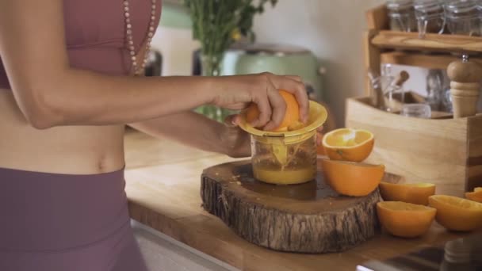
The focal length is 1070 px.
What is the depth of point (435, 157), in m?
1.711
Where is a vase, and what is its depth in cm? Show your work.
Position in the image: (212, 70)
Edge pixels: (210, 55), (214, 120)
Apparent span = √((214 − 210)² + (120 − 55)²) = 65 px
Real span ≈ 15.0 cm
Depth = focal length × real span / apparent span = 1070 × 15.0 / 65 = 246.9 cm
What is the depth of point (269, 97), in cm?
147.3
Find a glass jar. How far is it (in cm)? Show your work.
Position in the image: (284, 158)
Edge pixels: (251, 159), (315, 158)
Apparent span = √((315 − 251)² + (159 − 158)²) = 64 px
Real span ≈ 9.5 cm
Depth = focal length × real span / apparent span = 1070 × 9.5 / 64 = 158.8 cm
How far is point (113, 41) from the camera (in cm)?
150.4
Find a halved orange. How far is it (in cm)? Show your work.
Position in the image: (352, 177)
Edge pixels: (323, 173), (380, 180)
Apparent span = √((380 − 323)² + (180 − 173)²) = 57 px
Real span ≈ 8.0 cm
Depth = focal length × real span / apparent span = 1070 × 8.0 / 57 = 150.2 cm
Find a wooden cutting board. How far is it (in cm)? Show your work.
Position in the image: (288, 211)
Edge pixels: (200, 192), (376, 228)
Apparent span = √((376 − 200)² + (228 − 192)²) = 180 px
Real span ≈ 24.5 cm
Depth = focal length × real span / apparent span = 1070 × 24.5 / 180 = 145.6 cm
